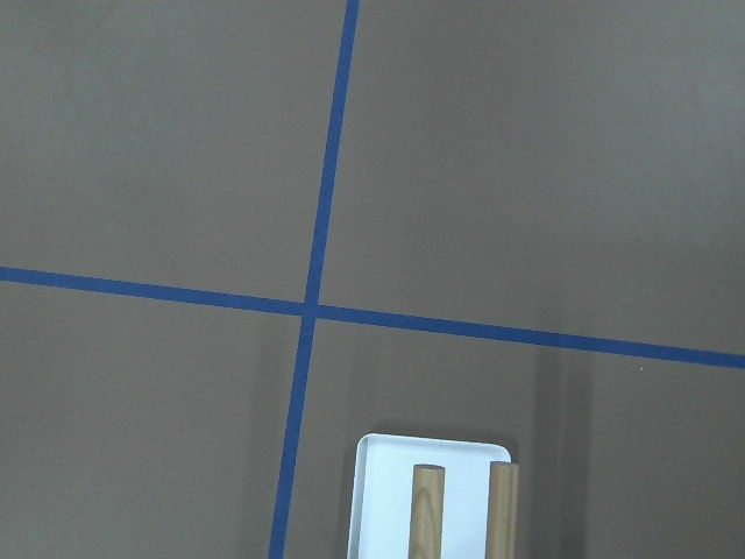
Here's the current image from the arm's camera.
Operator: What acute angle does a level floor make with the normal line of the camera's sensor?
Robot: about 80 degrees
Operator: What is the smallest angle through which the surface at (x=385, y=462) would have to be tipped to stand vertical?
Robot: about 89 degrees
